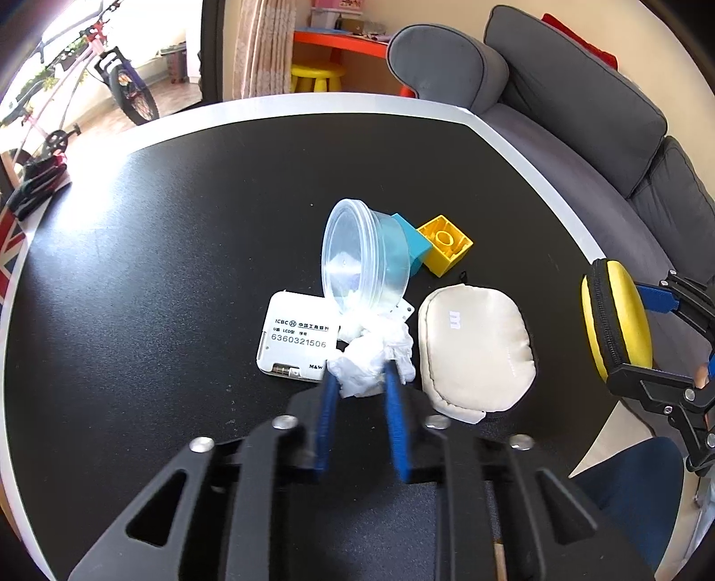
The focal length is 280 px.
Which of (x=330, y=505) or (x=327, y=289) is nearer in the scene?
(x=330, y=505)

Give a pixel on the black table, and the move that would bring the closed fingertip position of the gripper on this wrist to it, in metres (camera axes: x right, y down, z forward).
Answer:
(178, 246), offset (-0.128, -0.075, 0.029)

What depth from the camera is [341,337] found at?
139 mm

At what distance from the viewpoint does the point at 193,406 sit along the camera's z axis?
116 millimetres

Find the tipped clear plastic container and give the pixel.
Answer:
(367, 254)

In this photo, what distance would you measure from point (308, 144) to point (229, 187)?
3.91 inches

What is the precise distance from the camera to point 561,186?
1.372 ft

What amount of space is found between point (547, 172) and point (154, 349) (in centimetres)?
65.2

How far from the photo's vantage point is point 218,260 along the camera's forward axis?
0.527ft

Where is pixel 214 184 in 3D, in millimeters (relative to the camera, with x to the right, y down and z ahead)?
(-125, -101, 194)

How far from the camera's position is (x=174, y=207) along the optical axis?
0.575 feet

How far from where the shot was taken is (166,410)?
111mm

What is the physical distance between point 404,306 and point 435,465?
0.334 feet

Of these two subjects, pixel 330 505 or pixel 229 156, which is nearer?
pixel 330 505

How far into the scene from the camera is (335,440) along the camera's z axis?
0.410ft

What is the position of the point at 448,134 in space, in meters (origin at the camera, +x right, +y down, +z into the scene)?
(0.125, -0.243, 0.327)

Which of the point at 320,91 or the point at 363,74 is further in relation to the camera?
the point at 363,74

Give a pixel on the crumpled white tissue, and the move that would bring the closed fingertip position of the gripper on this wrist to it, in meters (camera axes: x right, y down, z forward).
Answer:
(370,357), offset (0.004, -0.013, -0.020)

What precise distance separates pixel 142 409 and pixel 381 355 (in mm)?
134

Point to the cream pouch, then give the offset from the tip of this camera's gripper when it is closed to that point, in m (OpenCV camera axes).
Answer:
(476, 352), offset (0.064, -0.007, 0.012)

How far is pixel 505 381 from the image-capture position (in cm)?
13.4
